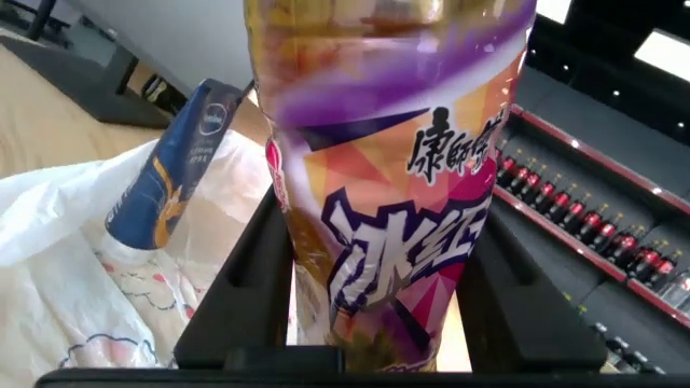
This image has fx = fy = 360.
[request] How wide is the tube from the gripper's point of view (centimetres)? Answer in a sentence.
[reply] The tube measures 4.8 cm across.
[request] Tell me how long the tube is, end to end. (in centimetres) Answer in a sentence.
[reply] Taking its longest dimension, the tube measures about 16.7 cm.
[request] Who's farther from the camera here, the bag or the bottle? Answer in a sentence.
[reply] Comparing the bag with the bottle, the object at greater depth is the bag.
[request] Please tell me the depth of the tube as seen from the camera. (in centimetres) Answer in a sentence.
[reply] By my estimate, the tube is 30.5 cm from the camera.
